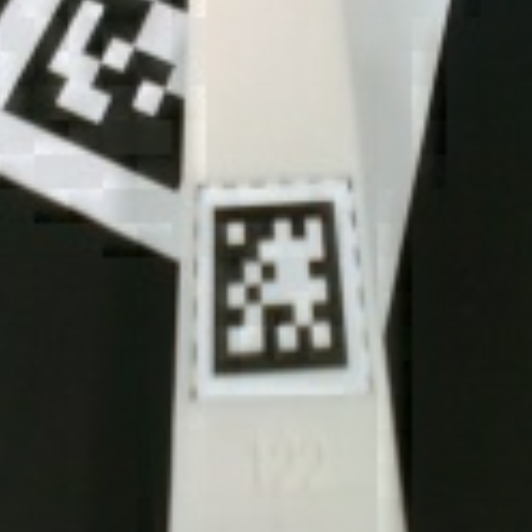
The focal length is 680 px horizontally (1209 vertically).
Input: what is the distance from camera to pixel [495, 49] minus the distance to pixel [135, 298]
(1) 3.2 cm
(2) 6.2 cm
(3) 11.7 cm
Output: 1
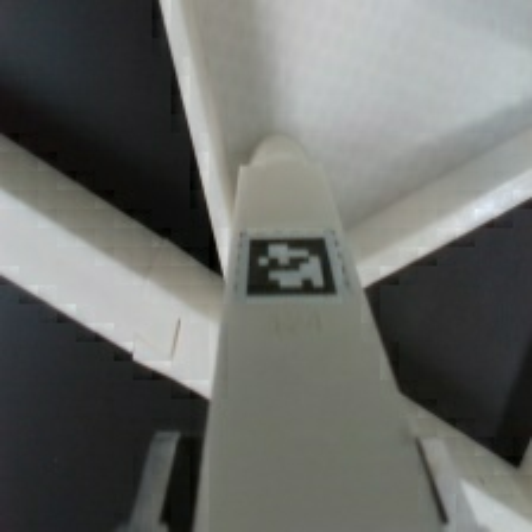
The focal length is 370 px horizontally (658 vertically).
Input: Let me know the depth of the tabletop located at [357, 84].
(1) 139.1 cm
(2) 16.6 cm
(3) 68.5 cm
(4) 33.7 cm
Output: 2
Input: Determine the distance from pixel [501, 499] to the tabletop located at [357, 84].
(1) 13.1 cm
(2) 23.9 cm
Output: 1
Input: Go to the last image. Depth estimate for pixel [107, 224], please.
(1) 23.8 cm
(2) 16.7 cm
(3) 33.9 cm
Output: 2
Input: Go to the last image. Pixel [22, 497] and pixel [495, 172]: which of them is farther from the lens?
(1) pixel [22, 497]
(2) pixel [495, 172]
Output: 1
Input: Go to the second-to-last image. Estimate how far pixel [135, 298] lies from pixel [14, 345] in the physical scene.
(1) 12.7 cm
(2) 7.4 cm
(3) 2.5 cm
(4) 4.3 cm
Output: 3
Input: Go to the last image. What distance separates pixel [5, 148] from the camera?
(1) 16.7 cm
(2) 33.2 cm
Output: 1
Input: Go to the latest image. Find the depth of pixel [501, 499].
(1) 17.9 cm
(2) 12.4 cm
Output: 1
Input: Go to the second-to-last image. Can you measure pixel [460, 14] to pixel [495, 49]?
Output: 1.1 cm.
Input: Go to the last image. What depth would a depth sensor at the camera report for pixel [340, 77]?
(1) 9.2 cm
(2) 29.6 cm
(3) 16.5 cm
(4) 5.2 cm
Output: 3
